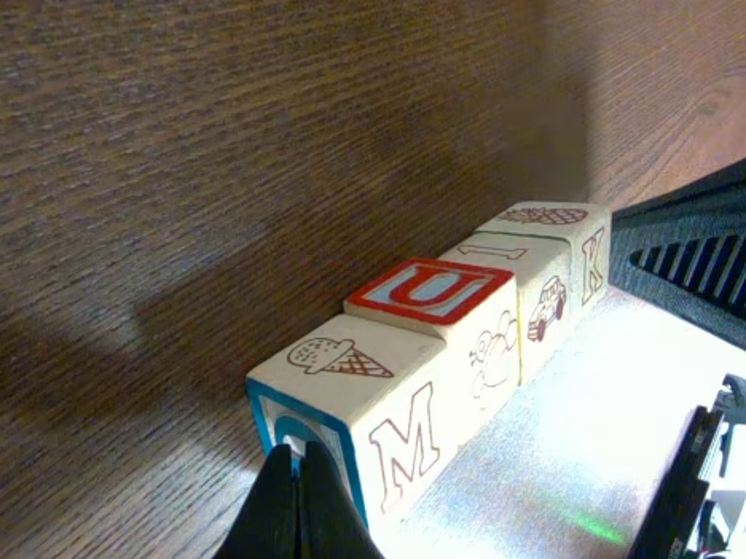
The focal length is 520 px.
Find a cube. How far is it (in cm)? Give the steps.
Position in the image: (533, 257)
Endpoints: (493, 234), (562, 340)
Span in the image = √((562 - 493)² + (340 - 234)²) = 126 px
Actual span ≈ 3.5 cm
Depth = focal length × actual span / span in the image = 520 × 3.5 / 126 = 14.4 cm
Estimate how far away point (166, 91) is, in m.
0.088
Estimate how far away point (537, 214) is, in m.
0.163
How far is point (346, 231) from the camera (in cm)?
12.3
